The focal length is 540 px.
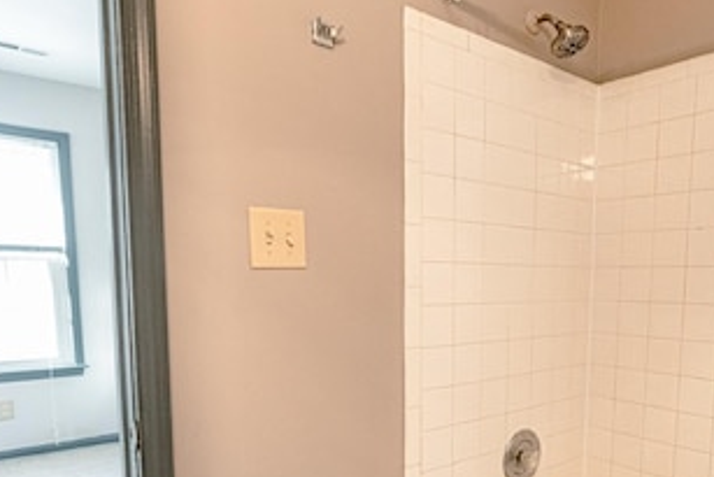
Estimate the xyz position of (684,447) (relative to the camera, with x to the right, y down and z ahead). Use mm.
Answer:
(1040, 659, 1481)

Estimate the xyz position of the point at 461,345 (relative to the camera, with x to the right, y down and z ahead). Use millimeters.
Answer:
(308, 315, 1501)

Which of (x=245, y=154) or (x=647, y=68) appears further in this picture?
(x=647, y=68)

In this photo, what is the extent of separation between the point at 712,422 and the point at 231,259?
4.71ft

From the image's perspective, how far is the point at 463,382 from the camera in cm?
150

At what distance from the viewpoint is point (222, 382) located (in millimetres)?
1171

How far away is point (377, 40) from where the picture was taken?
4.68 ft

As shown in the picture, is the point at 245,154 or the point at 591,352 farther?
the point at 591,352

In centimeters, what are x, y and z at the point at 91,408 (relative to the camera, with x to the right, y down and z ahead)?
(-192, 131, 426)

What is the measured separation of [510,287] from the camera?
5.31 feet

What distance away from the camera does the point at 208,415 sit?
3.77 ft

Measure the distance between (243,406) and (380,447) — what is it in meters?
0.39

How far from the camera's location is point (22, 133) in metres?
4.26

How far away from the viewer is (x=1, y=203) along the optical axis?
418 centimetres

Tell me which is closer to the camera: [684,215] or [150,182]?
[150,182]

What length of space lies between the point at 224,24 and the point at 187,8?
0.07 meters

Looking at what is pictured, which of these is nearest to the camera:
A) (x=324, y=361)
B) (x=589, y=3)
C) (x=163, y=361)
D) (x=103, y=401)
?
(x=163, y=361)

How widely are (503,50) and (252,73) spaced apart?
2.57 feet

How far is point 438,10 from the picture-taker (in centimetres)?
154

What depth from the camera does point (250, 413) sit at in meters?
1.20

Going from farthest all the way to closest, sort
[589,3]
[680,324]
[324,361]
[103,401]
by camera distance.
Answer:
[103,401]
[589,3]
[680,324]
[324,361]

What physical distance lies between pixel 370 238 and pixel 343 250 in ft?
0.27

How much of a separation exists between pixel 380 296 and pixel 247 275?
34 cm
